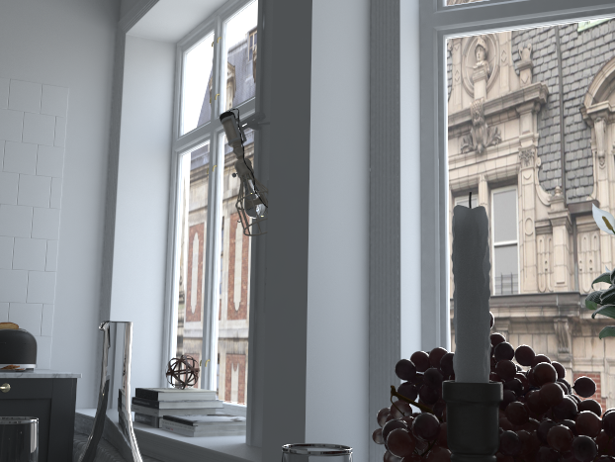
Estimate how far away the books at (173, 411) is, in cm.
374.8
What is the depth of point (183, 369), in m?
3.734
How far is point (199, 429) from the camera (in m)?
3.411
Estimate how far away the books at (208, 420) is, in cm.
342.6
